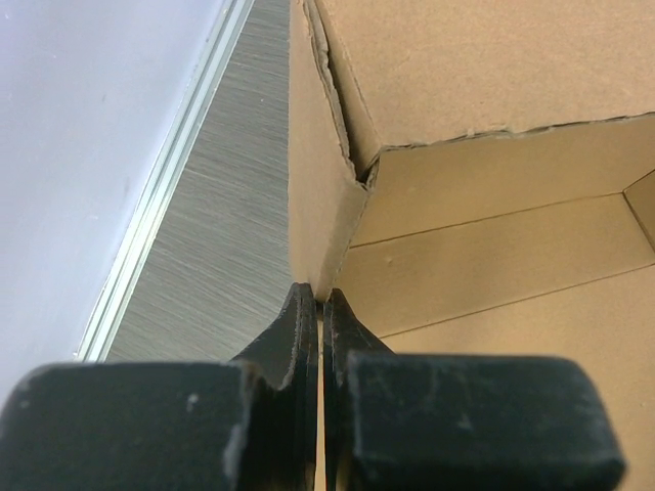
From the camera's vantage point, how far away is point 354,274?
0.813 feet

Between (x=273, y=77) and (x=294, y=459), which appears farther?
(x=273, y=77)

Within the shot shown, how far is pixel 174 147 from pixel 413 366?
47.5 centimetres

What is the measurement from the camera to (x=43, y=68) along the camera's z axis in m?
0.326

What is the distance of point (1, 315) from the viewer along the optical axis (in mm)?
374

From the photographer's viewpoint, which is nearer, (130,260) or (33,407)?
(33,407)

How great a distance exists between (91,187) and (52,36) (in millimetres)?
143

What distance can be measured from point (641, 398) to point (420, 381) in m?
0.329

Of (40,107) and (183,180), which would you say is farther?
(183,180)

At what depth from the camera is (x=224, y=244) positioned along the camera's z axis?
1.304ft

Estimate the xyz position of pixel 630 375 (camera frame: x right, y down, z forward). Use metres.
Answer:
(0.208, 0.088, 0.273)

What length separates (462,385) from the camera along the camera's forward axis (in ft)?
0.108

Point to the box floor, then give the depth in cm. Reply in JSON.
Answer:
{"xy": [491, 256], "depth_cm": 26.6}

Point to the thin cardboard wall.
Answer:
(317, 184)

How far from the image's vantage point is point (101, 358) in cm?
41.7

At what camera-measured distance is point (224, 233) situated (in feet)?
1.308

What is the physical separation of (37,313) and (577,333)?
0.489 metres

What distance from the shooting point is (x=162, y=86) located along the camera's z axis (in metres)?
0.447

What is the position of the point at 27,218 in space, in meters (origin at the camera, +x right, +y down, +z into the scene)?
(-0.274, -0.027, 0.361)
